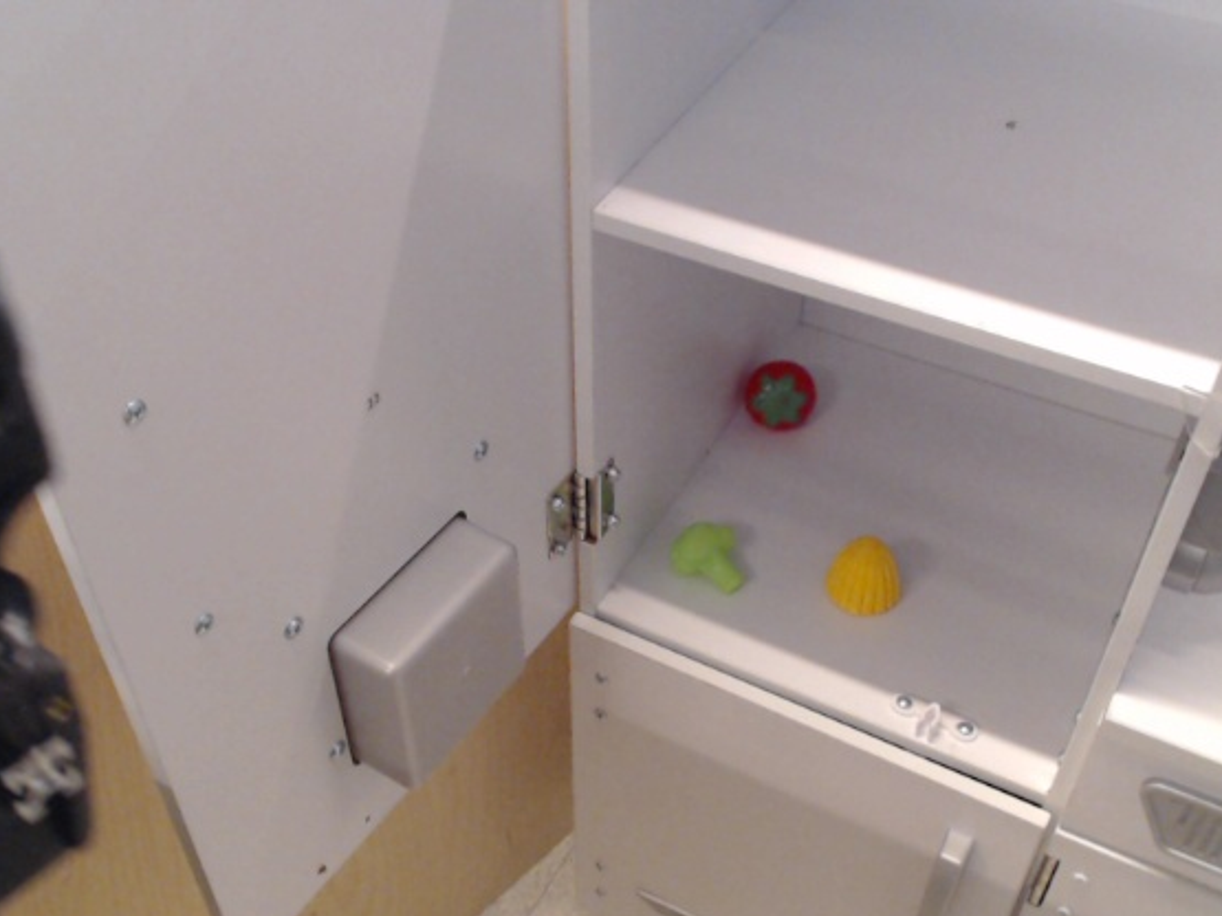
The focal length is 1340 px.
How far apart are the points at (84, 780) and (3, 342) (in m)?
0.074
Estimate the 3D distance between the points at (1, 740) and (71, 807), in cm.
3.9
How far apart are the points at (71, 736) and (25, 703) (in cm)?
1.3
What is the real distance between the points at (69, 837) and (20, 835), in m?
0.011
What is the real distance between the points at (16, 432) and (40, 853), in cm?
7.5
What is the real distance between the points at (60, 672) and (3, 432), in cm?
4.0
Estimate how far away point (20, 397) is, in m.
0.215
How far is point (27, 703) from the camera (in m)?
0.207
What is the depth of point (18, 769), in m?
0.198
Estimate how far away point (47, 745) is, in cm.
20.1
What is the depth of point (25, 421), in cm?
21.7
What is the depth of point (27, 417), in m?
0.217
